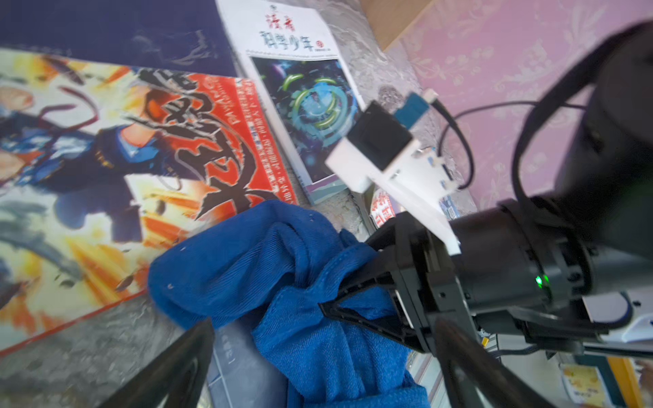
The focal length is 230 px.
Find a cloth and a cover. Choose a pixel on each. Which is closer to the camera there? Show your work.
Cloth: at (275, 255), depth ≈ 16.6 cm
Cover: at (168, 34), depth ≈ 20.5 cm
Compare the depths: 16.6 < 20.5
Closer: cloth
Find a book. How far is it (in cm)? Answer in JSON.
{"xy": [139, 153], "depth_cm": 15.9}
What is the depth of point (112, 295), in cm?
13.2
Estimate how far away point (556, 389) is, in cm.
53.1
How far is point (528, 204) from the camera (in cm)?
13.1
